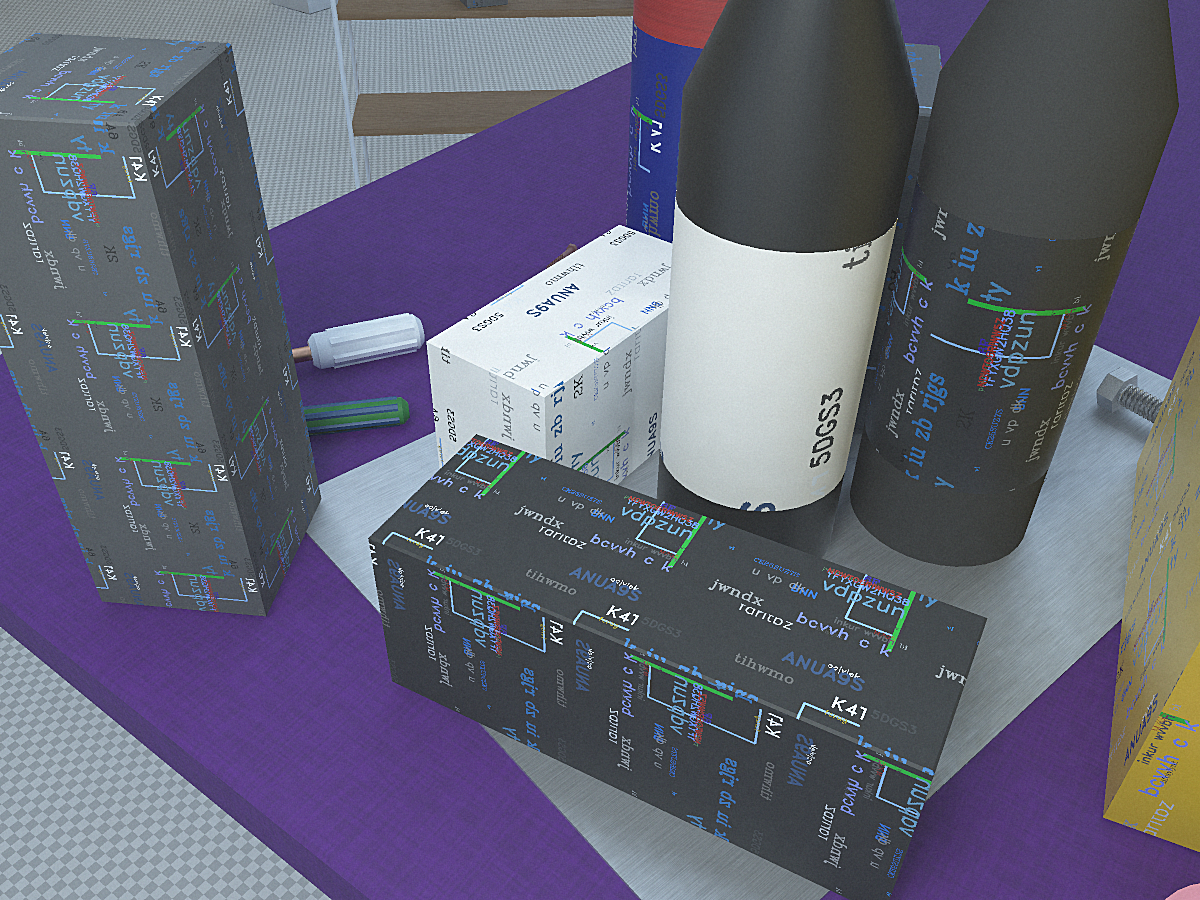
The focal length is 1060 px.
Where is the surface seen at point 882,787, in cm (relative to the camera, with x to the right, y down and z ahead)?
(7.7, 9.2, 28.9)

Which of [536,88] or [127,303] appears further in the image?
[536,88]

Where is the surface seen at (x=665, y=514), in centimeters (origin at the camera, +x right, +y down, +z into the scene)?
(2.2, 2.1, 35.4)

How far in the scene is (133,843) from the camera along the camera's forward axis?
1.091 metres

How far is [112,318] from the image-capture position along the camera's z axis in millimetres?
331

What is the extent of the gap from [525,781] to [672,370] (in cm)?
15.6

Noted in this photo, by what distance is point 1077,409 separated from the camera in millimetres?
528

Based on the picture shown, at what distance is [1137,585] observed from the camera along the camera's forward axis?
40.7cm

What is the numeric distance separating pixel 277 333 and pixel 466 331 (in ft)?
0.243

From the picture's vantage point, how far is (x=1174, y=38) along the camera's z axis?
99.3 centimetres

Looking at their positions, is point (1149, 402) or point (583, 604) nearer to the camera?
point (583, 604)

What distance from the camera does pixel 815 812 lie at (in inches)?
12.20

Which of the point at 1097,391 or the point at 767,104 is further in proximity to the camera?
the point at 1097,391

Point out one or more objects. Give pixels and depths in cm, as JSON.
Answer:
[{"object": "box", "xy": [677, 659], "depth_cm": 30.5}]

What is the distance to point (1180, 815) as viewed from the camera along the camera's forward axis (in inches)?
13.17

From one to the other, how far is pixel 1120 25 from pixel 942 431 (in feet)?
0.491

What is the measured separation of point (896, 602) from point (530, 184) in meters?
0.481

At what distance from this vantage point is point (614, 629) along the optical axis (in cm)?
31.4
